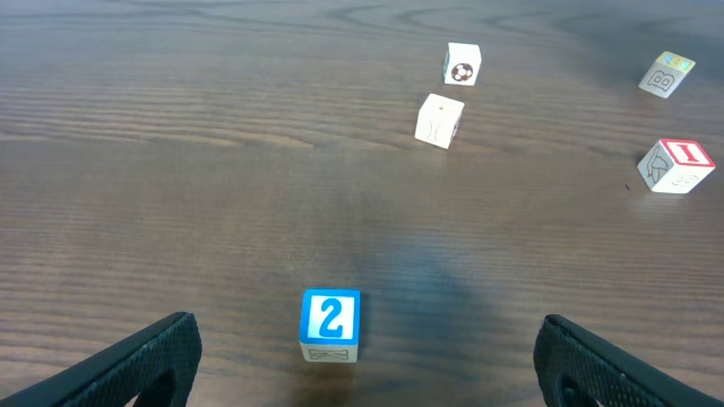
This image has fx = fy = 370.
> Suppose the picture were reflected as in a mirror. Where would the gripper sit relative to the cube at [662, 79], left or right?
right
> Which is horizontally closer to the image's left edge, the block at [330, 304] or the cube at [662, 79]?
the block
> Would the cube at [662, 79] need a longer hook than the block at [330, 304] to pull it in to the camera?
yes
